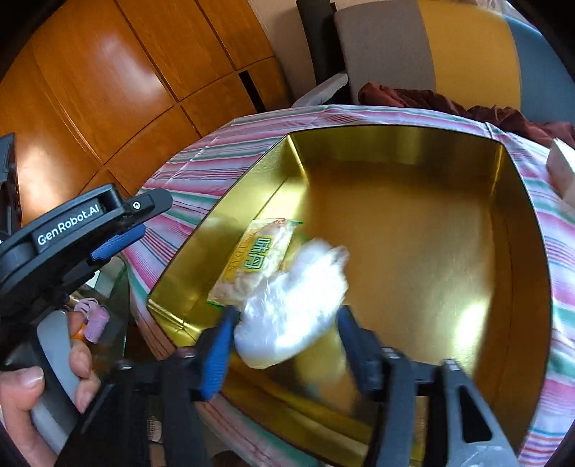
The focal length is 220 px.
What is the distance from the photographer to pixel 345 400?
115 mm

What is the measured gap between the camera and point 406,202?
18.9cm

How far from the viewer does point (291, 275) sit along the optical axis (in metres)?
0.10

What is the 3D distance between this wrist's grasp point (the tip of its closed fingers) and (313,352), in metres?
0.04

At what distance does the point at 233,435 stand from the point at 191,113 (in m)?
0.98

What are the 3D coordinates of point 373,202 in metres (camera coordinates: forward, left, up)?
(0.205, -0.087, 0.048)

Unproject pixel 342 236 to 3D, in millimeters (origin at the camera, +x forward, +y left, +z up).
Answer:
(195, -51, 13)

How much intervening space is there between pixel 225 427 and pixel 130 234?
17.9cm

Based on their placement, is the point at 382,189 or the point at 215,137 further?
the point at 215,137

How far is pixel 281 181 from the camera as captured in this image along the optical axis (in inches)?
11.02

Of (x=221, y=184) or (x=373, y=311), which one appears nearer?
(x=373, y=311)

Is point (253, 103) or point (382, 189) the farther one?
point (253, 103)

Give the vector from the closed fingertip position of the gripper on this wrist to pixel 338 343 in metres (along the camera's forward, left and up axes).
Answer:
(0.011, -0.035, -0.027)

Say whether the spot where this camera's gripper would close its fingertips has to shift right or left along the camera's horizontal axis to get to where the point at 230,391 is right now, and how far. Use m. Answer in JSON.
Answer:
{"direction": "left", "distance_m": 0.033}

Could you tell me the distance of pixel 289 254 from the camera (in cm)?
20.3

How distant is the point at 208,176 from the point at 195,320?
30.7cm

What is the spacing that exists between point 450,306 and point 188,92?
1.01m

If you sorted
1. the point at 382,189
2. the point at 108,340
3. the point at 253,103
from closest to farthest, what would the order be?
the point at 382,189, the point at 108,340, the point at 253,103

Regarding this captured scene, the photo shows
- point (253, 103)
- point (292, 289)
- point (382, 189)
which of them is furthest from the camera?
point (253, 103)

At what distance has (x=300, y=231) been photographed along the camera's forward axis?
0.22 meters

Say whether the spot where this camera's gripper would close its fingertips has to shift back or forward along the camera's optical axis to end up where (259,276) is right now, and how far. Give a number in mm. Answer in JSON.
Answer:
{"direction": "forward", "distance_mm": 41}

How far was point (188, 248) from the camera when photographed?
197 millimetres

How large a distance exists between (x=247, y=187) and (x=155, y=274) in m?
0.18

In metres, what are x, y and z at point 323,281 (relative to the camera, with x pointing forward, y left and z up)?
(0.098, -0.017, -0.014)

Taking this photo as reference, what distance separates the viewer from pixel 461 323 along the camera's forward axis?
11.1 cm

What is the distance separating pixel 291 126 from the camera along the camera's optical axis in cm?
41.1

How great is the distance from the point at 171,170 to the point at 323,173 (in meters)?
0.51
